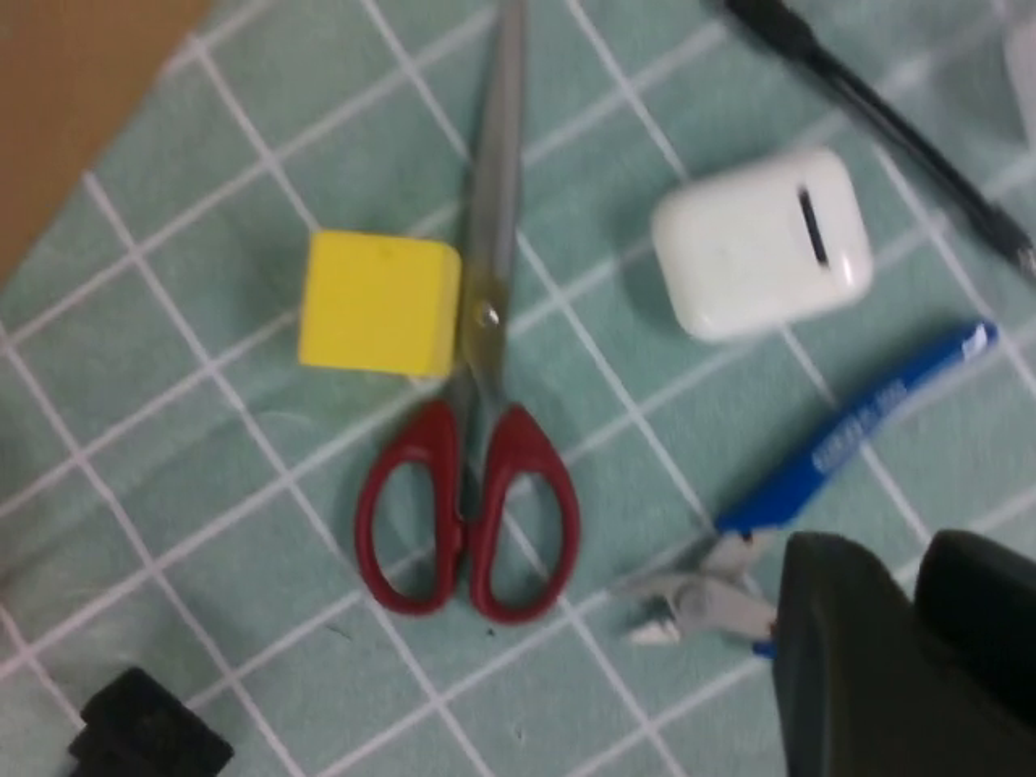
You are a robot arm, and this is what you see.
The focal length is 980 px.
If this photo were rotated 90 degrees counterclockwise, would the white rounded earbud case at (761, 245) end up nearer the top or bottom? Answer in JSON. -> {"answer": "top"}
Compared with panning left, does panning the camera right carry less or more chance of the white rounded earbud case at (761, 245) blocking the middle of the view? Answer in JSON. -> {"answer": "more"}
